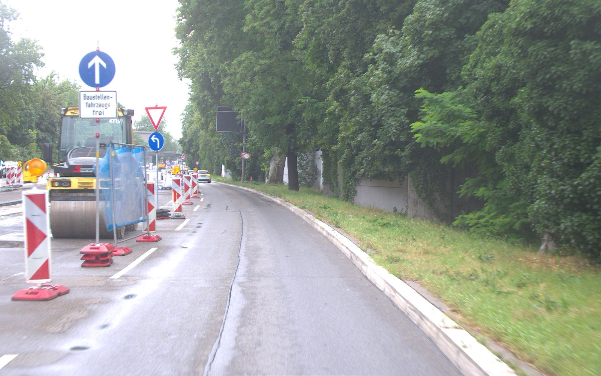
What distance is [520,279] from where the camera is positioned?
13.7 meters

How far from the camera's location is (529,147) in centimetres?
2067

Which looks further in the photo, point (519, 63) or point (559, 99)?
point (519, 63)

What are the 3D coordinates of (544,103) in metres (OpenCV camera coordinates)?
(3.72, -1.21, 16.23)

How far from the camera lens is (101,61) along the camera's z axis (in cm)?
1673

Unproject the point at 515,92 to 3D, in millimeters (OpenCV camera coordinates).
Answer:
(4157, -1739, 20576)

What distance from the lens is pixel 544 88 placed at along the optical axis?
16.3m

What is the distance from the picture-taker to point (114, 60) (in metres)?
16.7

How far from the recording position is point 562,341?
27.4 ft

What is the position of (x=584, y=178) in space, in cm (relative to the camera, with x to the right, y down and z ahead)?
(439, -9, 1647)

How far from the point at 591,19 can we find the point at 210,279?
251 inches

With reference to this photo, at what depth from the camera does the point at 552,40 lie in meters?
15.8

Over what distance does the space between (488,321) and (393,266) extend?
537 cm

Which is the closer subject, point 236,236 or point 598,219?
point 598,219

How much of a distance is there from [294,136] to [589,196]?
50.0 meters

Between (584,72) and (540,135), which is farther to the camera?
(540,135)

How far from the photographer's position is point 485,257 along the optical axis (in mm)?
16362

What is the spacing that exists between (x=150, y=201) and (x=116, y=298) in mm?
10214

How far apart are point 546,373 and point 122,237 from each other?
41.9 feet

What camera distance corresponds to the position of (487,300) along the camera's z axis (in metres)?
10.6

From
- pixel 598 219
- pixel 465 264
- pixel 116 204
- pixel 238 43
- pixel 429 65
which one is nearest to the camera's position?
pixel 465 264

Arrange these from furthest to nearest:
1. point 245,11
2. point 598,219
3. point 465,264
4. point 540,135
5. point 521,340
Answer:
point 245,11 > point 540,135 > point 598,219 > point 465,264 > point 521,340

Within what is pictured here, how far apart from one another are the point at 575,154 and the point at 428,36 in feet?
35.3
